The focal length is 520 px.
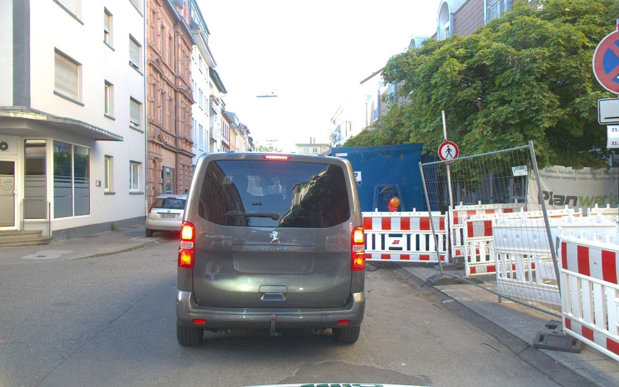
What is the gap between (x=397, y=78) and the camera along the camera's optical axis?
41.4 ft

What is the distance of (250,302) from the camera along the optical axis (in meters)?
4.71

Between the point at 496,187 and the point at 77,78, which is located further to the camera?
the point at 496,187

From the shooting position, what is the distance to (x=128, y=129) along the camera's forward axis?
76.4 ft

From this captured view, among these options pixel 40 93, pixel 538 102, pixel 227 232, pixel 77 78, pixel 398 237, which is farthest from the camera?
pixel 77 78

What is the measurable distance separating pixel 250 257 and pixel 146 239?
13.4 m

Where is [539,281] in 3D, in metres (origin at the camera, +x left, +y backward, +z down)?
(-2.76, -6.40, 1.07)

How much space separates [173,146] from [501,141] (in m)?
26.1

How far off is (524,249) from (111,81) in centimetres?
1865

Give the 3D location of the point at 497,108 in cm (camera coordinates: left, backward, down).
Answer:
(-347, -984, -147)

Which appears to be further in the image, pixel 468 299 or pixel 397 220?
pixel 397 220

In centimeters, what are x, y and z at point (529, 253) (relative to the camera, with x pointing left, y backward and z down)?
(-272, -661, 76)

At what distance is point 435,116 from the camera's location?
11735mm

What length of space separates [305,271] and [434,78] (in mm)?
7333

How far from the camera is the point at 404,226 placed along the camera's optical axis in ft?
35.3

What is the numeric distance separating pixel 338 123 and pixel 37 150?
62.1 meters

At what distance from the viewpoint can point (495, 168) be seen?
10.4 m

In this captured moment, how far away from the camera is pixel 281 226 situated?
4.74 m

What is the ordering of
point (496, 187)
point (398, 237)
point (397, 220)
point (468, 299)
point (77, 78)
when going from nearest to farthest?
point (468, 299) → point (397, 220) → point (398, 237) → point (77, 78) → point (496, 187)

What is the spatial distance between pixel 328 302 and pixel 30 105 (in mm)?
12710

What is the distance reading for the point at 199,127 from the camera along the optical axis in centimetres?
4414

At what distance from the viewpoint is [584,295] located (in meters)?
4.85
